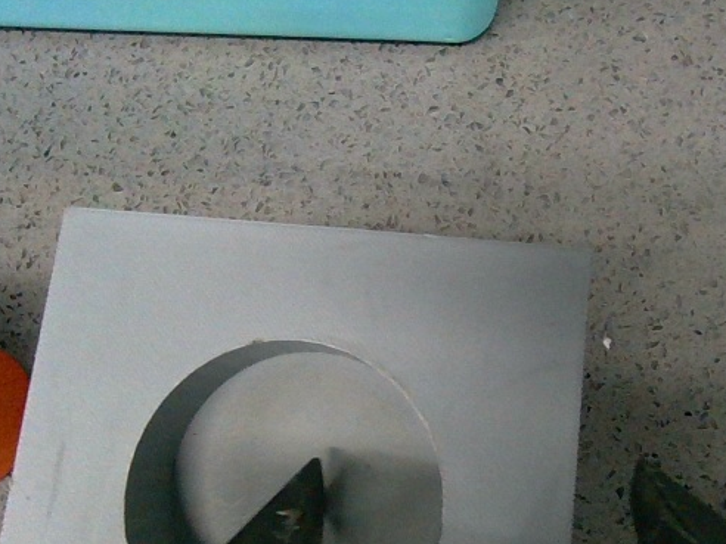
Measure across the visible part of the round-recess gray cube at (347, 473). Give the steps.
Physical span ~ 9.1 cm
Edge pixels: (18, 449), (573, 490)
Span in pixels = sqrt((573 - 18)**2 + (490 - 449)**2) = 557 px
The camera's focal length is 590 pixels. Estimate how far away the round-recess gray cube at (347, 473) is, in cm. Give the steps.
Depth = focal length * physical span / span in pixels = 590 * 9.1 / 557 = 9.6 cm
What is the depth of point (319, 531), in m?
0.09
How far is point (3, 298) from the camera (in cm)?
18.5
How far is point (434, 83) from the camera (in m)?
0.19
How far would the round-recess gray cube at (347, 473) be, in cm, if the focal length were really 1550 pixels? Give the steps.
Depth = focal length * physical span / span in pixels = 1550 * 9.1 / 557 = 25.3 cm
